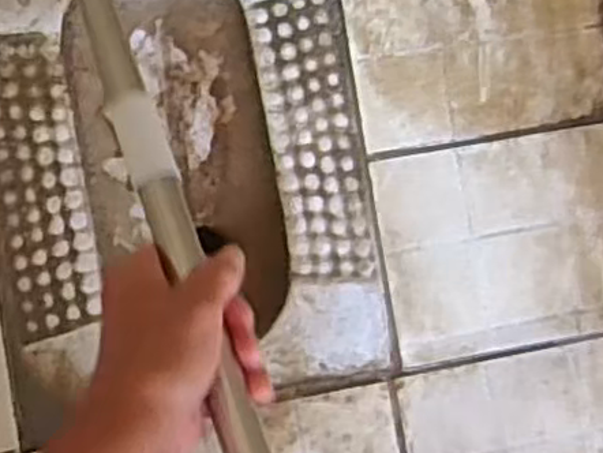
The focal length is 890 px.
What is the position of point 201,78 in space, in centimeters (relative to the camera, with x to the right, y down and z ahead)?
(-12.0, -17.8, 105.5)

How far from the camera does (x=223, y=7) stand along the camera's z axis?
1.024 m

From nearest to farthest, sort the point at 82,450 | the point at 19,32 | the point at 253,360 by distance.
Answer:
the point at 82,450
the point at 253,360
the point at 19,32

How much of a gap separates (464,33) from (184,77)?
333 mm

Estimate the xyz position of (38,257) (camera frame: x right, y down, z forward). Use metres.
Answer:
(-0.278, 0.032, 0.943)

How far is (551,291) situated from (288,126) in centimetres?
34.1

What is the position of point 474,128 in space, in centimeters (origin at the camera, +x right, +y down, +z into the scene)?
(18.8, -10.7, 96.7)

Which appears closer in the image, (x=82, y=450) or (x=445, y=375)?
(x=82, y=450)

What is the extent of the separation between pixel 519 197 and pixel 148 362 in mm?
628

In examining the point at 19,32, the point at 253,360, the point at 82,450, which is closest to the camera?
the point at 82,450

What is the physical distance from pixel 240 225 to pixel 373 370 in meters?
0.229

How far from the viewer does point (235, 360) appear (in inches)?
19.38

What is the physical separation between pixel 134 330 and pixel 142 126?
0.471 feet

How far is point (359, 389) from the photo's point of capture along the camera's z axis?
0.973 meters

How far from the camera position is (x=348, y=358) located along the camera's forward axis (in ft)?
3.178

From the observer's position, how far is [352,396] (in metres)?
0.974

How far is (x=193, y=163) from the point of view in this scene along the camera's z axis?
106.9 cm

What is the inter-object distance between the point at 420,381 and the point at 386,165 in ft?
0.772

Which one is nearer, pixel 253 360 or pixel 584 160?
pixel 253 360

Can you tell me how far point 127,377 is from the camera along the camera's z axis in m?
0.440

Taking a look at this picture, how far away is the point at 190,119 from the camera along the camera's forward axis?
3.492ft

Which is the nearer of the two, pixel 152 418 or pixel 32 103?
pixel 152 418

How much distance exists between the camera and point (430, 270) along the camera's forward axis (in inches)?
38.30
